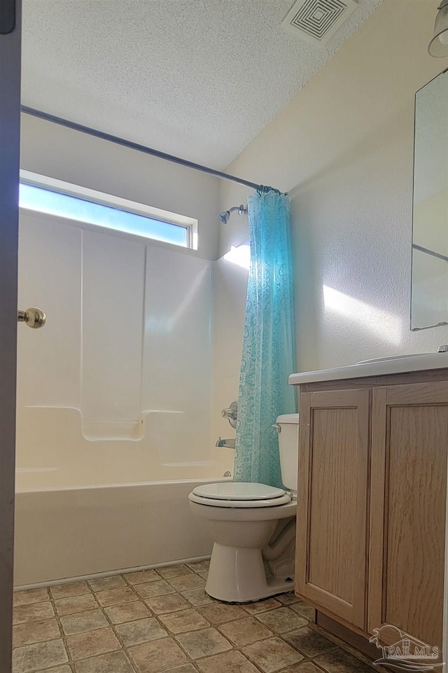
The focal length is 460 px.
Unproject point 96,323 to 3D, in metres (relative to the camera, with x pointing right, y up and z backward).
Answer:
(-0.78, 0.08, -2.78)

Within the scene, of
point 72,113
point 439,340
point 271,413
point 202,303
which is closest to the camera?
point 439,340

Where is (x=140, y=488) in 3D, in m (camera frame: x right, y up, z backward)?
(-0.40, -0.72, -2.18)

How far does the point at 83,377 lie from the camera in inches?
107

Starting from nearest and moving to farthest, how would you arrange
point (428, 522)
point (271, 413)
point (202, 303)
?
1. point (428, 522)
2. point (271, 413)
3. point (202, 303)

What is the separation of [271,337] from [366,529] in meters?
1.20

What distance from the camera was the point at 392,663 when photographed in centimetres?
125

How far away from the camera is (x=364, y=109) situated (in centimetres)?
203

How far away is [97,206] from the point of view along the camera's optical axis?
296 cm

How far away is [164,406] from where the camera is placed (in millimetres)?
2953

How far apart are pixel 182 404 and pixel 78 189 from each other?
1.52 metres

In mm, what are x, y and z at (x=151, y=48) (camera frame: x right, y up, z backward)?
(-350, 1388, -2201)

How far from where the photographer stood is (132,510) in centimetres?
215

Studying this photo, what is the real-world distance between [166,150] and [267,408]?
189 centimetres

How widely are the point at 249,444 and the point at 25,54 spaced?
221 cm

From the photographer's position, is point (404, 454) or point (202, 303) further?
point (202, 303)

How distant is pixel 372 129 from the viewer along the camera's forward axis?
6.51 feet

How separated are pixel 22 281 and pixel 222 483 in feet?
5.25

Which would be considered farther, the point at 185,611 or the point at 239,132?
the point at 239,132

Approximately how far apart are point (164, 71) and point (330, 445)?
203 centimetres

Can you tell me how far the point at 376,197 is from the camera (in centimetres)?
193

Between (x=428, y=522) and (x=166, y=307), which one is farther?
(x=166, y=307)

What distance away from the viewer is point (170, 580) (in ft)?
6.57
